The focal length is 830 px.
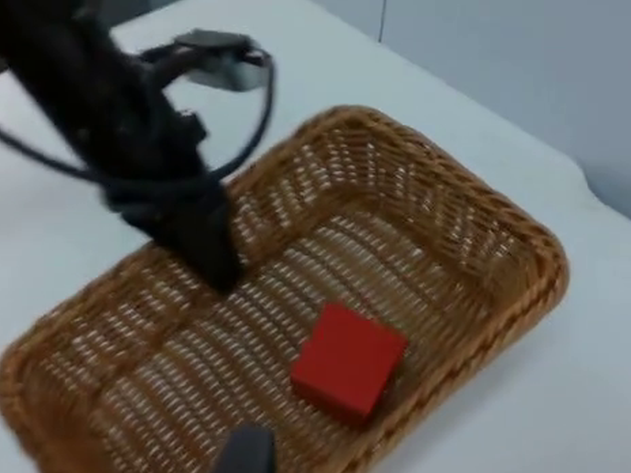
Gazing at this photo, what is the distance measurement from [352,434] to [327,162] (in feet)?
0.74

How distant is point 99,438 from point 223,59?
0.867 ft

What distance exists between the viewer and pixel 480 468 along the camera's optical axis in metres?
0.58

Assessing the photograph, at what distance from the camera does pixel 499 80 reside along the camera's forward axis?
33.96 inches

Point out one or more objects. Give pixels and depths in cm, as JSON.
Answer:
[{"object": "basket", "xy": [446, 186], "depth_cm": 61.7}, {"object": "cube", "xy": [347, 360], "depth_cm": 55.9}]

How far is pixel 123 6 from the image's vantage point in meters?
1.34

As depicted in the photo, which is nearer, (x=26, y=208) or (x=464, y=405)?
(x=464, y=405)

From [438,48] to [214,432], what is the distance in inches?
20.64

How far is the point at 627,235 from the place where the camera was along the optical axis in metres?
0.76

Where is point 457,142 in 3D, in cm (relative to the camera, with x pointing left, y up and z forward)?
(-14.3, 9.5, 84.8)

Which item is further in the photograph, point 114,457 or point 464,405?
point 464,405

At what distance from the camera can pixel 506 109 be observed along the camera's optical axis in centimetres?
87.3

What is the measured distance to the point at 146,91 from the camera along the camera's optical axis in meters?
0.46

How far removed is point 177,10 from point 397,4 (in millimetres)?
269

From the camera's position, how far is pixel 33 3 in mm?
400

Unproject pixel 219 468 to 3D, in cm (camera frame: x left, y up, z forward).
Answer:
(1.1, -2.7, 9.4)

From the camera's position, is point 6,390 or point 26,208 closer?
point 6,390

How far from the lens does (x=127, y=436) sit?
21.83 inches
